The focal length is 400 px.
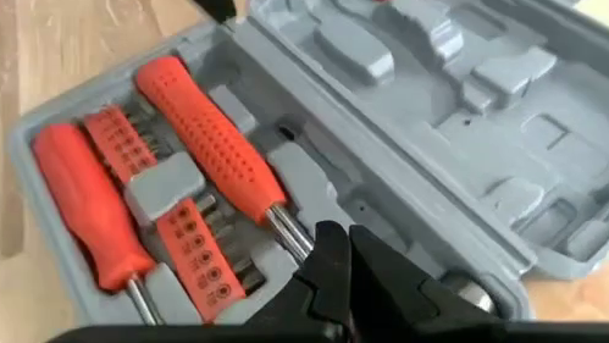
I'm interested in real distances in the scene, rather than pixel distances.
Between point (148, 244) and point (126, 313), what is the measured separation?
0.030 m

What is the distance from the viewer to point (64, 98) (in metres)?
0.195

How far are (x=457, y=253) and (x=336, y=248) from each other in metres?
0.067

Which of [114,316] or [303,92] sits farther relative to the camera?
[303,92]

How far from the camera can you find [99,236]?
0.504ft

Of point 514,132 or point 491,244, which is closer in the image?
point 491,244

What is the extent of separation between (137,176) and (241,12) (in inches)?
5.26

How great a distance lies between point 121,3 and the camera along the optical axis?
26.9 cm

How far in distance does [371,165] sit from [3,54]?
0.806 ft

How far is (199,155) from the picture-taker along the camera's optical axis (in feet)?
0.568

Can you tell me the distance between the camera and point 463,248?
0.136 m

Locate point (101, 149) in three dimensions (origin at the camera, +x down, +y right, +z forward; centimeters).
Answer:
(-1.0, -9.2, 18.2)

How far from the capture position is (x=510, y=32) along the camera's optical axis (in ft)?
0.682

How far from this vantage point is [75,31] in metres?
0.257

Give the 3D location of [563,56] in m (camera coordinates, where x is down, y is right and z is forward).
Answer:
(-0.058, 0.131, 0.197)

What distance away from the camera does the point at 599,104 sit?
185mm

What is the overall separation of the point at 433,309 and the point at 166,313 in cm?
10.8

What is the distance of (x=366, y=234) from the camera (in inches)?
3.83

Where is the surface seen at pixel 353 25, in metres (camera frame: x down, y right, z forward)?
(-0.081, 0.027, 0.220)

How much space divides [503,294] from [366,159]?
0.068 meters
